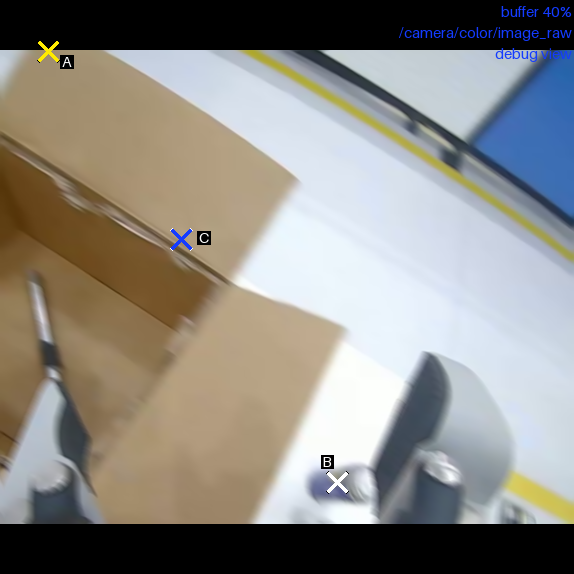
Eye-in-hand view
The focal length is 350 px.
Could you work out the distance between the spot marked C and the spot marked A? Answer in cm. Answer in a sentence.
The 3D distance between the spot marked C and the spot marked A comes to 23.5 cm.
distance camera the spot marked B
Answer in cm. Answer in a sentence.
By my estimate, the spot marked B is 36.9 cm from the camera.
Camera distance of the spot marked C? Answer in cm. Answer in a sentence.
The spot marked C sits 34.2 cm from the camera.
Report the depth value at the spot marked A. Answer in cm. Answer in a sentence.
The spot marked A appears at a camera distance of 35.3 cm.
